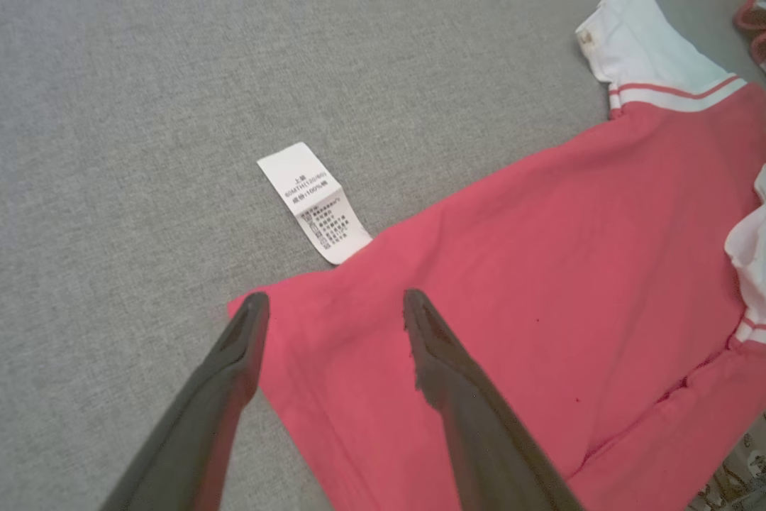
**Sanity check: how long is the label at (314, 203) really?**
60 mm.

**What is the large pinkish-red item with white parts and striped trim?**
It is a garment made of pinkish-red and white fabric.

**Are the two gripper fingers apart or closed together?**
The two gripper fingers are apart.

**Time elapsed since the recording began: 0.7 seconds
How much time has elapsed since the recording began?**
0.7 seconds

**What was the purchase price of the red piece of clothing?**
The purchase price cannot be determined from the photo.

